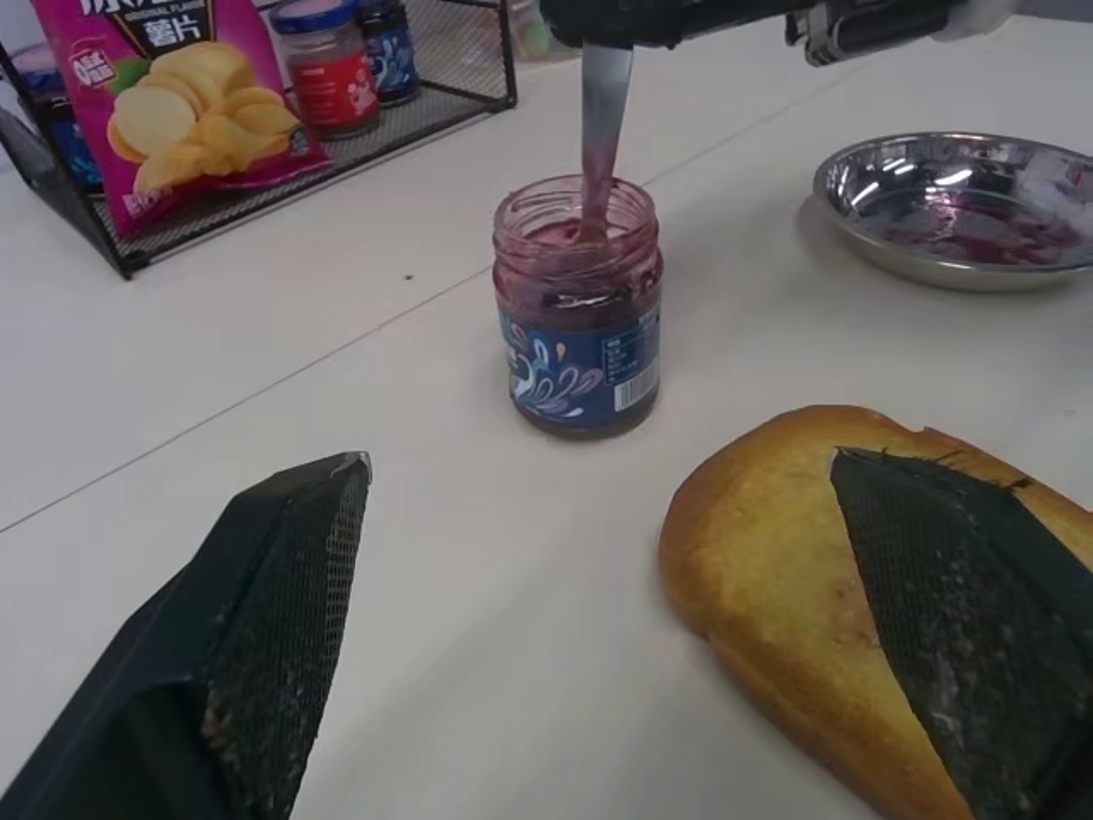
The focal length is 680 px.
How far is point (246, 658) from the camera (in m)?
0.062
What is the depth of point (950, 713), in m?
0.075
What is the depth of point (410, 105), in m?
0.520
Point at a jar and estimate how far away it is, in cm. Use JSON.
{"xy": [578, 299], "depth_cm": 20.3}
